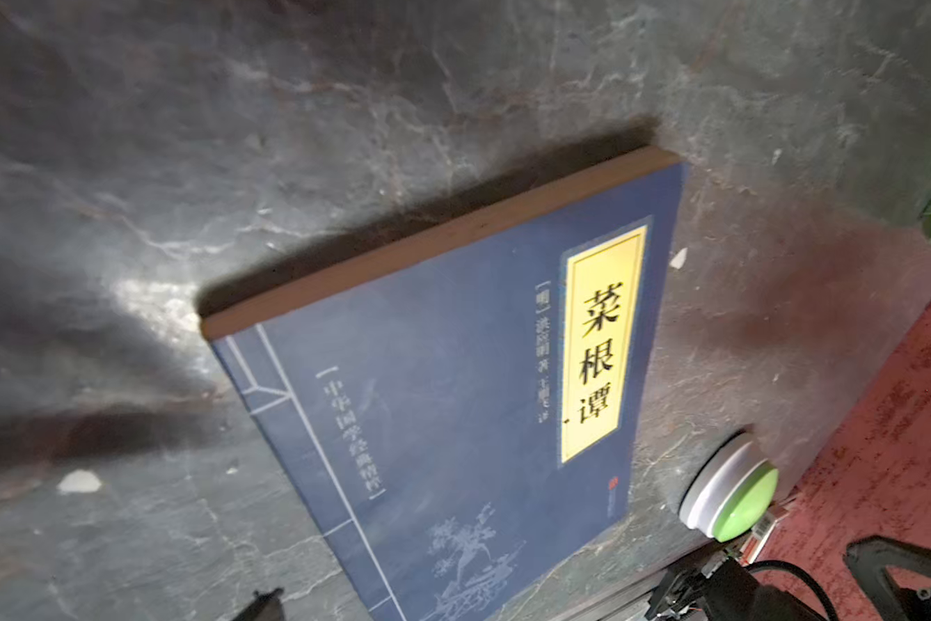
Operator: Can you tell me whether the blue book is more than 30 mm from the gripper's fingertips in a straight line? Yes or no?
Robot: Yes
Operator: The blue book is where the yellow title label has to end up. Which way does it move, left or right?
Robot: left
Operator: Compared to the blue book, which way vertically is the yellow title label in the image, down or up?
Robot: up
